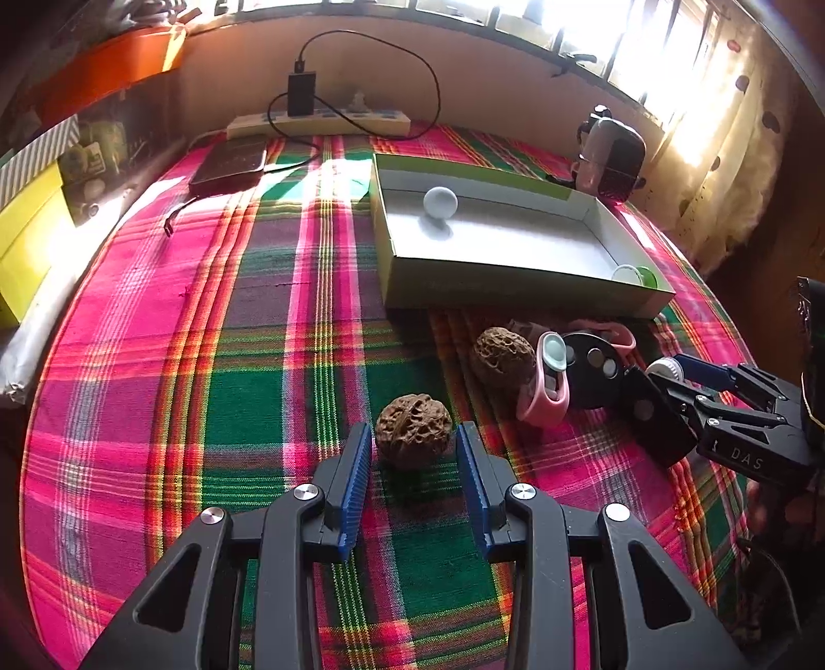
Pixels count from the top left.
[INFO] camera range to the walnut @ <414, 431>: 11.0 centimeters
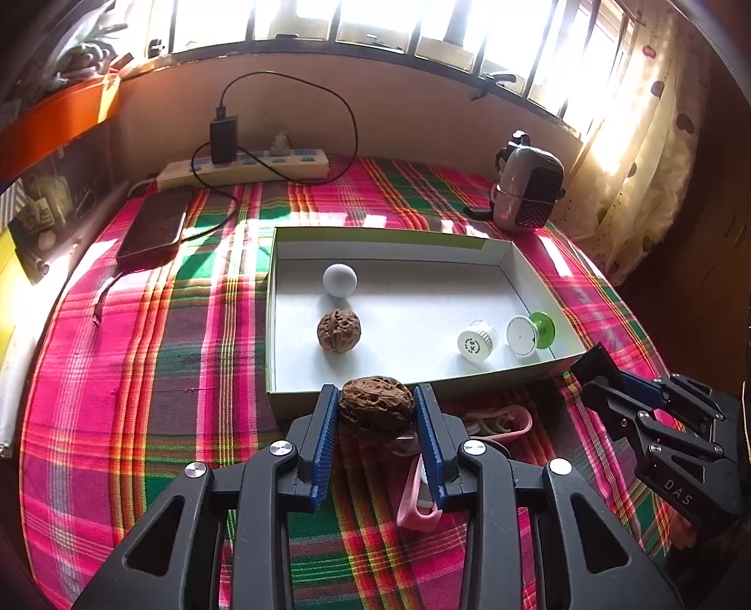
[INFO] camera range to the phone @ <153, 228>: 22.9 centimeters
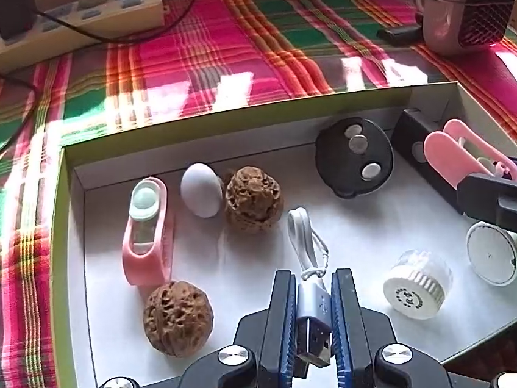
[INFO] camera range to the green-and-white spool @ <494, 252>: 16.2 centimeters
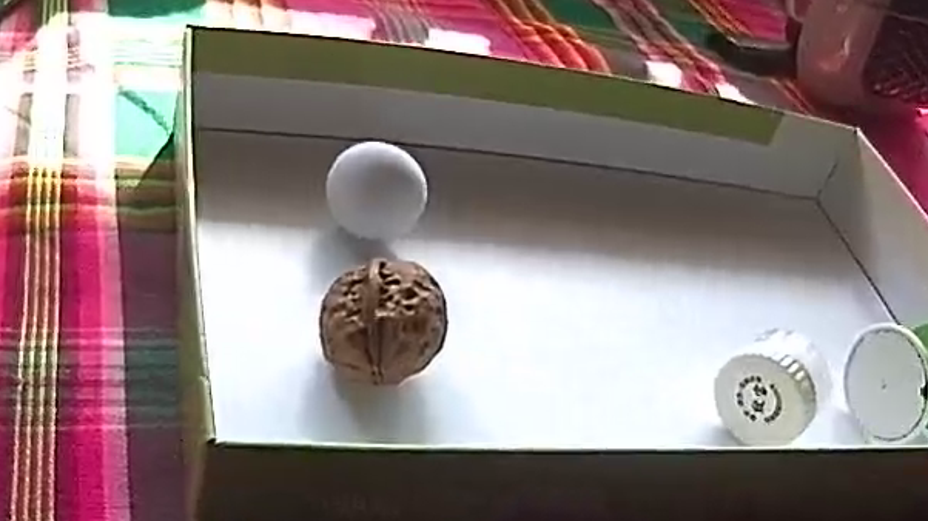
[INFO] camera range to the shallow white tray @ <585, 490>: 18.0 centimeters
